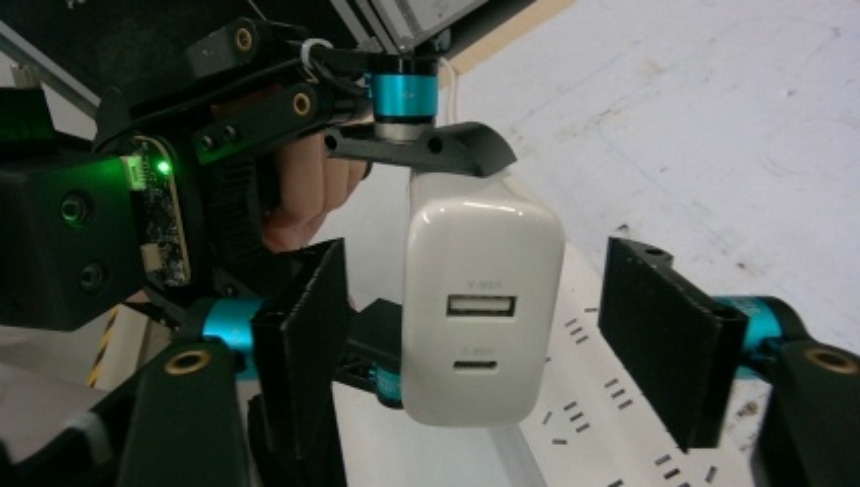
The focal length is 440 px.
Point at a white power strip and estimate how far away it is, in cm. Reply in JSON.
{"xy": [601, 445], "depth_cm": 22.2}
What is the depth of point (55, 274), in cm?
11.4
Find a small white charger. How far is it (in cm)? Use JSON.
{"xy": [485, 240], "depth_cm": 8.4}
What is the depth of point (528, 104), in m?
0.44
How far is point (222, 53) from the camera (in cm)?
11.1
